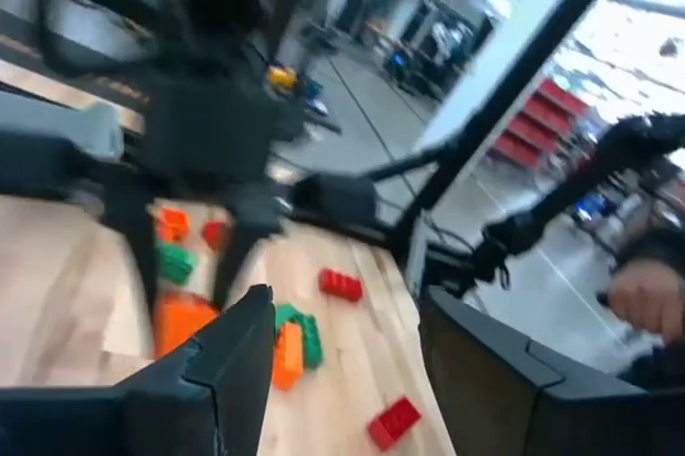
Operator: Which direction, right or left, takes the gripper closer to the green block @ (311, 340)?
Robot: left
Operator: Hey, can you tell whether the orange block @ (288, 356) is left or right of the gripper in this picture?
Robot: left
